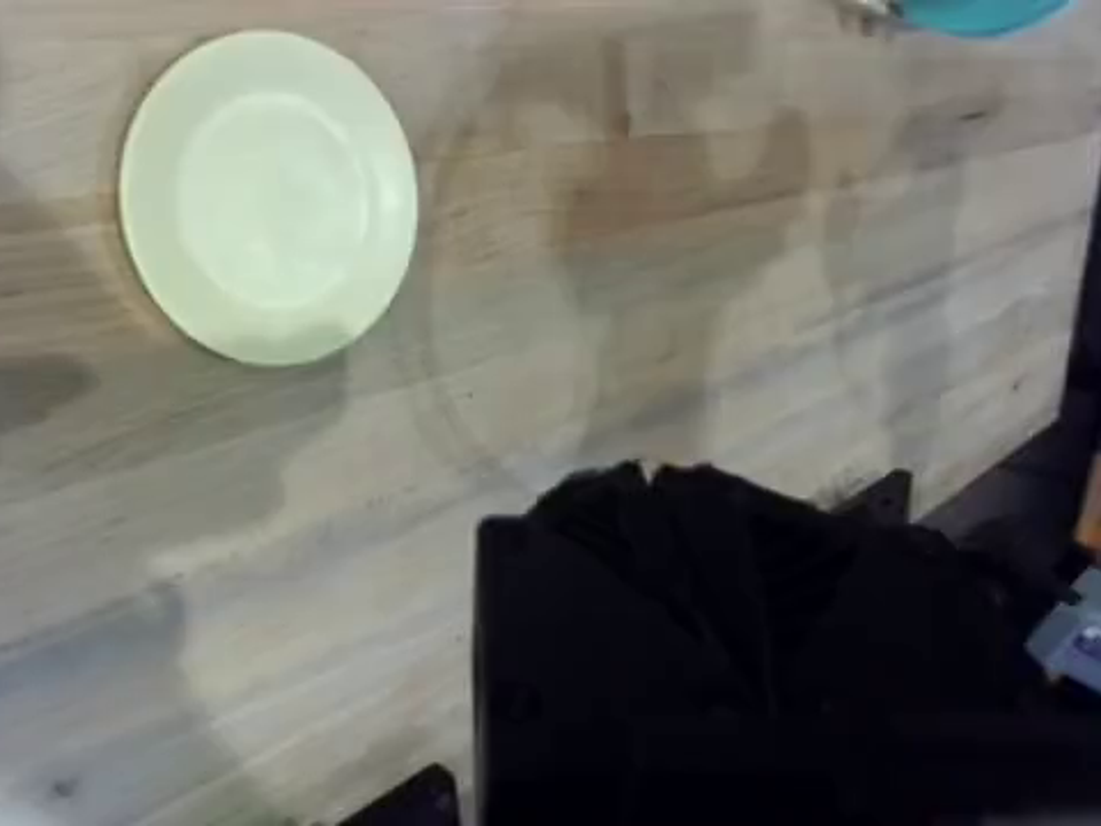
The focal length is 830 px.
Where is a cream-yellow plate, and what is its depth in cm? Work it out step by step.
Location: (267, 198)
Edges: (120, 198), (416, 198)
Size in pixels = 416 - 120 = 296 px
Real size ≈ 11.3 cm
Distance from the camera = focal length × real size / size in pixels = 830 × 11.3 / 296 = 31.7 cm
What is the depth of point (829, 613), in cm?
14.5
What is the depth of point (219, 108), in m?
0.281
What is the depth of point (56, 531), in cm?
27.9
